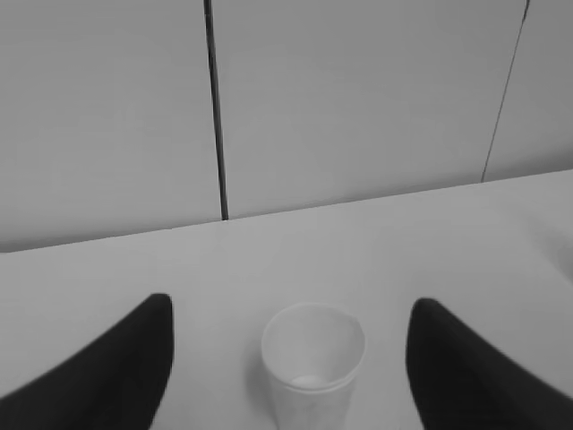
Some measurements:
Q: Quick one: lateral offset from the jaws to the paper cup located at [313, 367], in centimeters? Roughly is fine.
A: 2 cm right
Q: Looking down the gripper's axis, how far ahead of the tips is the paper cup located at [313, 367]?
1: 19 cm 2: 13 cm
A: 1
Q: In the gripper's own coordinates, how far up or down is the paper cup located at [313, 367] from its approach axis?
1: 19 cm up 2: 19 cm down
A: 2
